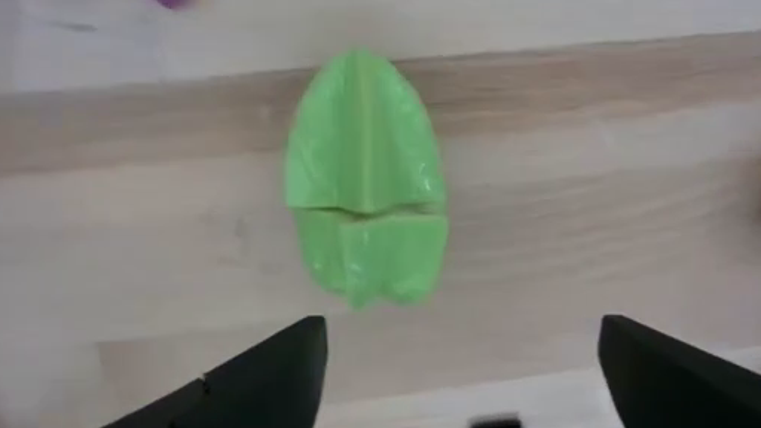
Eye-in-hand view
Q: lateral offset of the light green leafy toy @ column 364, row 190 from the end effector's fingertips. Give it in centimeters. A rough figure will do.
Left: 3 cm.
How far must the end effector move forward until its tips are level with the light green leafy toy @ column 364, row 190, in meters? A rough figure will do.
Roughly 0.03 m.
